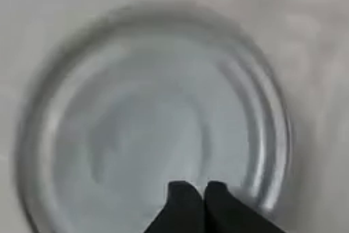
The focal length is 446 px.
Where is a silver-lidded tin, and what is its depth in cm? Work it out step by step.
Location: (153, 139)
Opposite edges: (17, 182), (275, 79)
Span in pixels = √((275 − 17)² + (182 − 79)²) = 278 px
True span ≈ 10.8 cm
Depth = focal length × true span / span in pixels = 446 × 10.8 / 278 = 17.3 cm
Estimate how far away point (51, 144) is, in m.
0.18
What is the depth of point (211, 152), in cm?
15.9
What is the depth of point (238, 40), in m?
0.16
